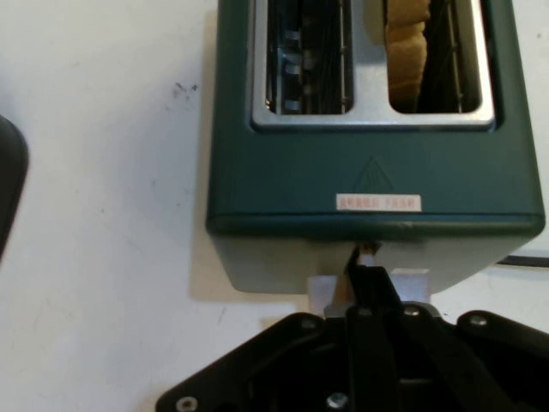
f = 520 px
Question: Camera-to-point at [452, 313] range? Tell me briefly.
Answer: That's 33.4 centimetres.

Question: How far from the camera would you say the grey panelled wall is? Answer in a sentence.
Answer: The camera can't see the grey panelled wall from here.

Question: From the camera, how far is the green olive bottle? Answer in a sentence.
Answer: I can't answer that: there isn't a green olive bottle in the photo.

Question: Depth estimate for the small white label, please. Tell me briefly.
Answer: The depth is 19.1 centimetres.

